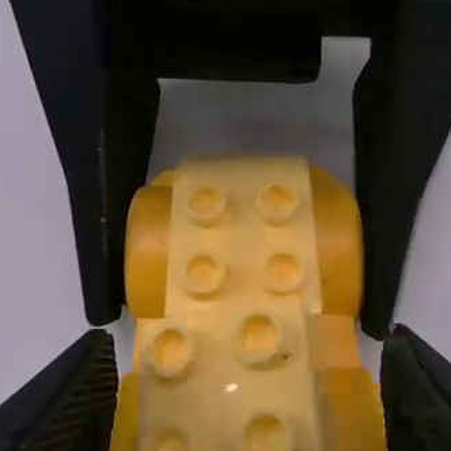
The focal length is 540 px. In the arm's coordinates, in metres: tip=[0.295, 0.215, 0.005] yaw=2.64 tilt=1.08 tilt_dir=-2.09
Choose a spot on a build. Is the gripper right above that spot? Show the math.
Build: at (235, 401)
Spot straight below the gripper: (246, 360)
Error right in the picture ~ -0.002 m
Error up in the picture ~ -0.007 m
Picture right, in the arm's axes = (cos(yaw), sin(yaw)) = (cos(2.64), sin(2.64)) = (-0.877, 0.481)
Picture up, in the arm's axes = (-sin(yaw), cos(yaw)) = (-0.481, -0.877)
Move = error right * picture right + error up * picture up = -0.002 * (-0.877, 0.481) + (-0.007) * (-0.481, -0.877) = (0.005, 0.005) m
Goal = tip + move = (0.295, 0.215) + (0.005, 0.005) = (0.300, 0.220) m
Distance to move = sqrt(0.005**2 + 0.005**2) = 0.007 m
Lined up (within 0.02 m)? 0.007 < 0.02, so yes
